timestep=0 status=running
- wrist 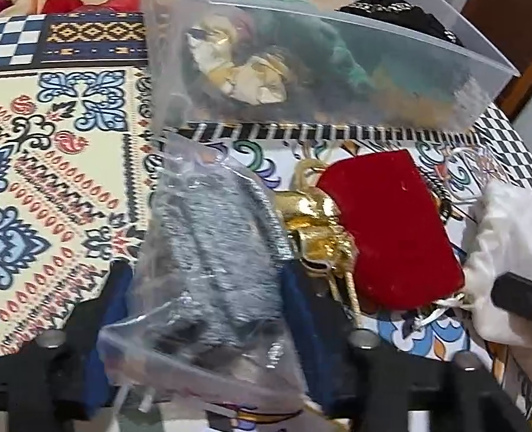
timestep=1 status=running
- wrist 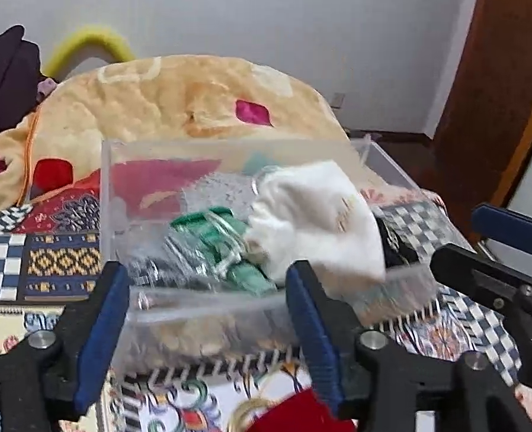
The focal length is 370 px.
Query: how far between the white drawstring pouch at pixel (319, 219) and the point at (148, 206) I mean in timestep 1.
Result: 0.156 m
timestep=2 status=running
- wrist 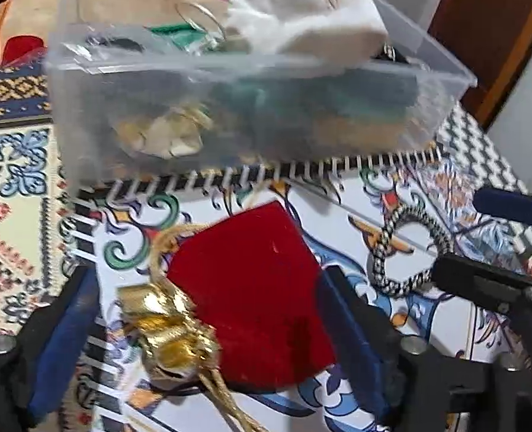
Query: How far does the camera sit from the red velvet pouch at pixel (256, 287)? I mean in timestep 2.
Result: 0.139 m
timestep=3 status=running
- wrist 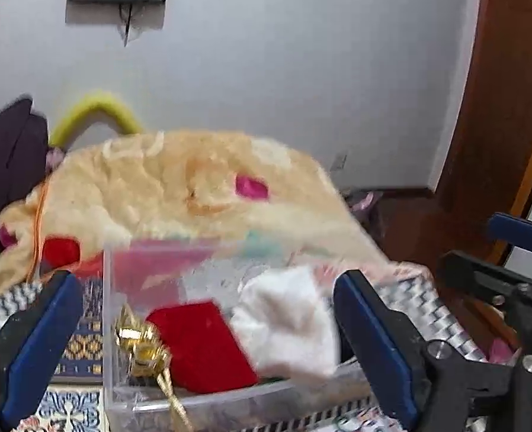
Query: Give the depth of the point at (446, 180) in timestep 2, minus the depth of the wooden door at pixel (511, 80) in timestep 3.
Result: -1.430 m
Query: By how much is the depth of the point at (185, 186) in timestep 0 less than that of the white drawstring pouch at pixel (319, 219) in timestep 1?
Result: 0.099 m
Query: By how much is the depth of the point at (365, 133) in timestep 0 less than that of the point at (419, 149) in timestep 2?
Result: 0.040 m
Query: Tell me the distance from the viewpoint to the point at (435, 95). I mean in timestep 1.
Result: 2.224 m
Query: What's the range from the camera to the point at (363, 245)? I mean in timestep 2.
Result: 0.194 m
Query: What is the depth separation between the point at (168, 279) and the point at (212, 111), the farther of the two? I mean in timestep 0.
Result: 0.073 m
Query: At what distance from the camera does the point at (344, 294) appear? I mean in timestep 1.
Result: 0.202 m
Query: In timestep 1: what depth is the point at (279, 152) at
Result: 0.317 m
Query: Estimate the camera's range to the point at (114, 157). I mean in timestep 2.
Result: 0.157 m
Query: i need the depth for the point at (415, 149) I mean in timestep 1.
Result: 2.306 m
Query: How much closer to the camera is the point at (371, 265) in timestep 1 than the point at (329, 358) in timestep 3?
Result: 0.031 m
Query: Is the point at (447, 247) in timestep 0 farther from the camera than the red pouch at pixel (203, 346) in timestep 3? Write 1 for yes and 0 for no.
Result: 0
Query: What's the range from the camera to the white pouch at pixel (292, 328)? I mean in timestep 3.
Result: 0.247 m
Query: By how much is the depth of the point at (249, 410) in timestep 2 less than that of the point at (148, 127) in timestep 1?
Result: 0.555 m
